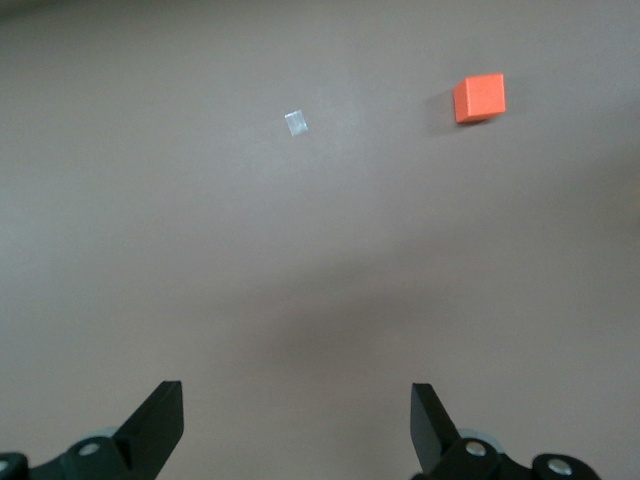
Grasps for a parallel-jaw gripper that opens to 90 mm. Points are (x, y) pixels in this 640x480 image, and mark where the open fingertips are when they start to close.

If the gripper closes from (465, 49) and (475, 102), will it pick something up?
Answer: No

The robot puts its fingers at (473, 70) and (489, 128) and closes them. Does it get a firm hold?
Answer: Yes

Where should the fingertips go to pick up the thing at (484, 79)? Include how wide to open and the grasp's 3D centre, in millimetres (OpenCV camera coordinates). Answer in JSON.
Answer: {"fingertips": [[469, 74], [480, 126]], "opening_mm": 71, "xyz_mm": [209, -197, 529]}

